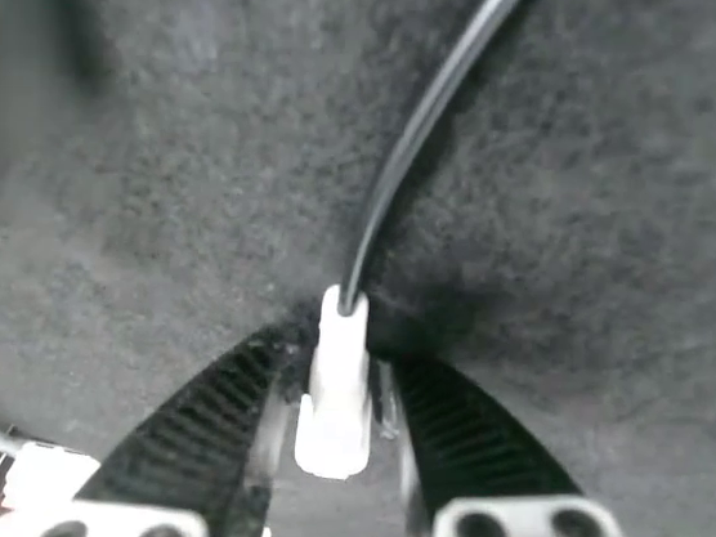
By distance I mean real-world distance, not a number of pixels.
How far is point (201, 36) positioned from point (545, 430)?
106mm

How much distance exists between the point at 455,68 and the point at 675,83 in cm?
2.5

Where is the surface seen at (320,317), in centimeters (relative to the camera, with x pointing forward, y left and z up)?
(11.9, 0.8, -1.0)

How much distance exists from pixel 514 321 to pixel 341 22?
6.0 centimetres

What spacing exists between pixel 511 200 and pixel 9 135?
0.085m

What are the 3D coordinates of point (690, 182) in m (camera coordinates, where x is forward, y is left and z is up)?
(0.075, -0.042, 0.011)

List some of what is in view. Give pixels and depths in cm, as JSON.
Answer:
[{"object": "small white plug", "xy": [332, 397], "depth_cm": 11.7}]

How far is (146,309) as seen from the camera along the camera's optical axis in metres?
0.137

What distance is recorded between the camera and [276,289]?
0.383 feet

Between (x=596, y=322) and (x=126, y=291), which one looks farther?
(x=126, y=291)

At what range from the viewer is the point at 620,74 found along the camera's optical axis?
0.066 m

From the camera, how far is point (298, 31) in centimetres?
7.3

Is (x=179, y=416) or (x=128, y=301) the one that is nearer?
(x=179, y=416)

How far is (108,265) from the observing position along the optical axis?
0.411ft

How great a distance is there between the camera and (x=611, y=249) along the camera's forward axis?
0.086 meters

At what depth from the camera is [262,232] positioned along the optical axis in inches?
4.10

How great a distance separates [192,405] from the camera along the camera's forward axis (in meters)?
0.102

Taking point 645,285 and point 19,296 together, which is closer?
point 645,285
